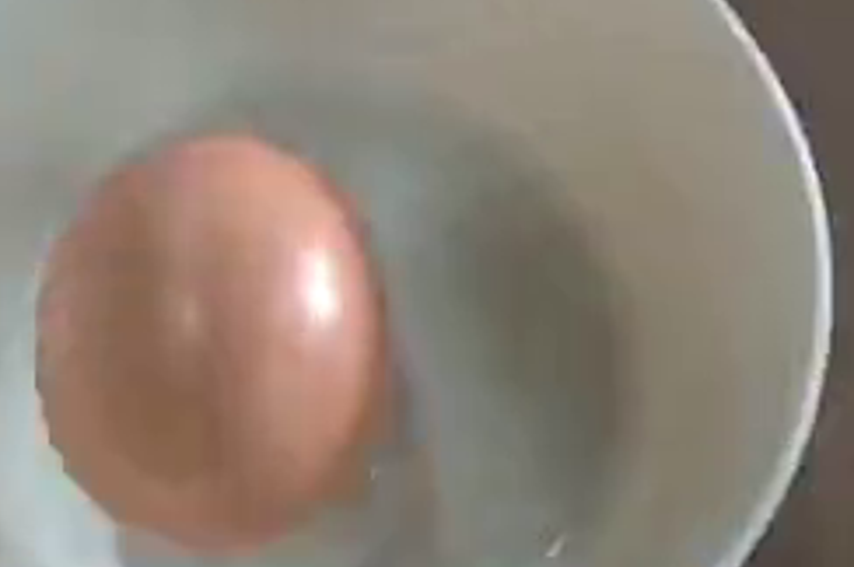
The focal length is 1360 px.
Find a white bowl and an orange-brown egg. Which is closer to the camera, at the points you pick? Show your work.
White bowl: pixel (656, 78), depth ≈ 17.0 cm
Orange-brown egg: pixel (211, 344), depth ≈ 14.9 cm
Compare the depths: 14.9 < 17.0
Closer to the camera: orange-brown egg
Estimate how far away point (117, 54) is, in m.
0.18
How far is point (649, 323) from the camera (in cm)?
17.2
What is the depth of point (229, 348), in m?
0.15
